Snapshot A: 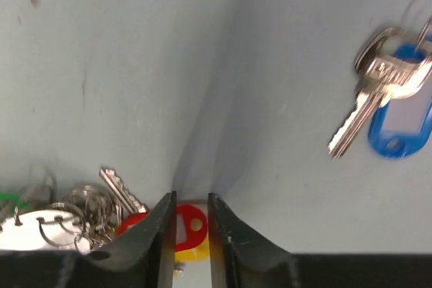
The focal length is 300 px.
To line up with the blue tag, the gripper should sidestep right.
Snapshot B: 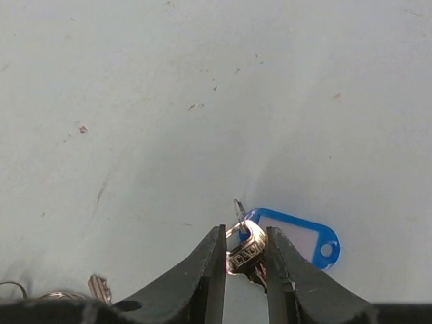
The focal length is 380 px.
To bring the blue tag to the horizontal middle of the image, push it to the left.
